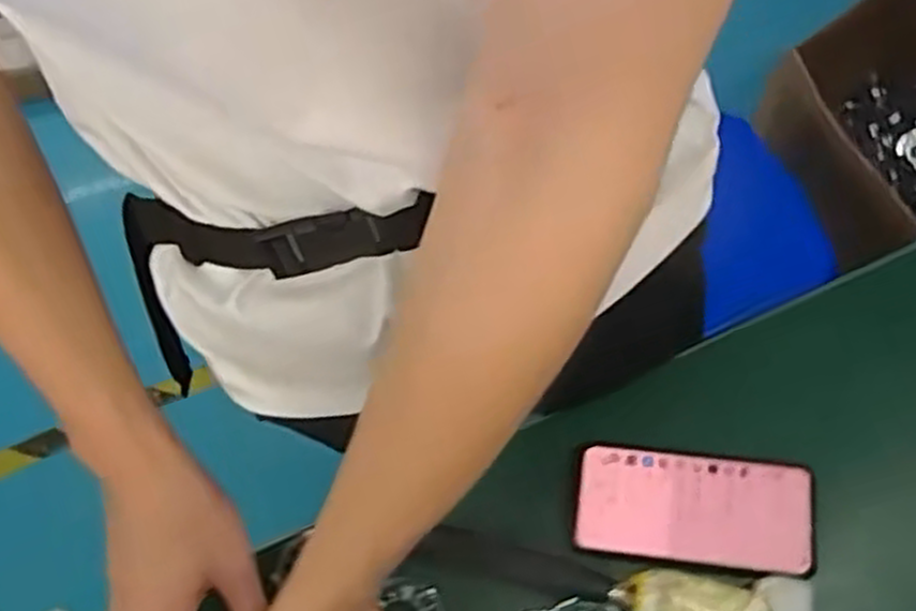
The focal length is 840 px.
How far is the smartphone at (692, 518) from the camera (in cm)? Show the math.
Edges: (576, 497), (814, 524)
True size parallel to the image plane ≈ 15.7 cm
Size in pixels = √((814 − 576)² + (524 − 497)²) = 240 px
Depth = focal length × true size / size in pixels = 840 × 15.7 / 240 = 55.0 cm
